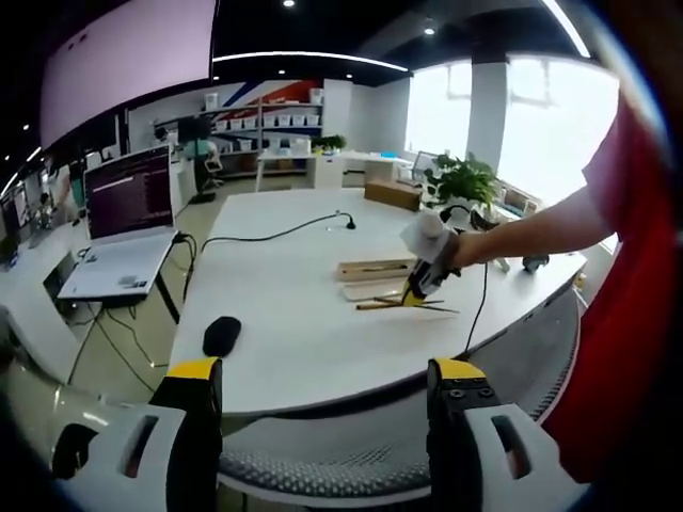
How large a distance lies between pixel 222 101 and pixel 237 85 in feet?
1.962

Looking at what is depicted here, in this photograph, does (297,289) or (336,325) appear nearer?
(336,325)

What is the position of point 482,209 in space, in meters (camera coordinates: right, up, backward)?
(0.813, 0.263, -1.024)

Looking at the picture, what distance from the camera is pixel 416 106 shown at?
11.778 feet

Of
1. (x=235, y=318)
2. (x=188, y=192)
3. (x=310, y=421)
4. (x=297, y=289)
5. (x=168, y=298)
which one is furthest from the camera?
(x=188, y=192)

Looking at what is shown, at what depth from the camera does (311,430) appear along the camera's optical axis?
261 millimetres

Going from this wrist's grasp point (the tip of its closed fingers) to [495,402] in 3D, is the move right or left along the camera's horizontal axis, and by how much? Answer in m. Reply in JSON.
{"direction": "right", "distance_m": 0.066}

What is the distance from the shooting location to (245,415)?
10.56 inches

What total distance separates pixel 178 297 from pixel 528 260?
2.378 meters

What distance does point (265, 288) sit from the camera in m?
0.532

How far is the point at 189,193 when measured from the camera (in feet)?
11.829

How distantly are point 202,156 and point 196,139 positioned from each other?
39.7 cm

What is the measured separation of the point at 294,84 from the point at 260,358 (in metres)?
6.501

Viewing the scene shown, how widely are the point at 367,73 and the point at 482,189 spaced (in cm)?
546.0

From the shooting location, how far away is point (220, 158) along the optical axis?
4898 mm

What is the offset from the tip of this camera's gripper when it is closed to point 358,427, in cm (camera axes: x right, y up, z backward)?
(3.8, -20.6, -14.6)

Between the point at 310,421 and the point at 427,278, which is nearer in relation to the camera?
the point at 310,421

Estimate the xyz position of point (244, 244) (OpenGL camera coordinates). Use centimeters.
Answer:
(-30.0, 4.3, -71.4)

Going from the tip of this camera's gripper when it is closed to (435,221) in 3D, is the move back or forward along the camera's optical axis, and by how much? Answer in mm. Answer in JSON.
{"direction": "forward", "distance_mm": 179}

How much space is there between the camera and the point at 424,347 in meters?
0.402

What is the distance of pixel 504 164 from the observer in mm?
2021

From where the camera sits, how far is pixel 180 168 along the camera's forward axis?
3.168 meters

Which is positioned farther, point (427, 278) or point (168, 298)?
point (168, 298)

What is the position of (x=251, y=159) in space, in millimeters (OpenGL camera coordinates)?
(-2124, 2500, -5092)

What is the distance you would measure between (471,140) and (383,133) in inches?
120.09

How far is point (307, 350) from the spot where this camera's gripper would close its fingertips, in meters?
0.297

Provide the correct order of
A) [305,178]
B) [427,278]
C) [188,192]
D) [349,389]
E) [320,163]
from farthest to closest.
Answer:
1. [305,178]
2. [188,192]
3. [320,163]
4. [427,278]
5. [349,389]
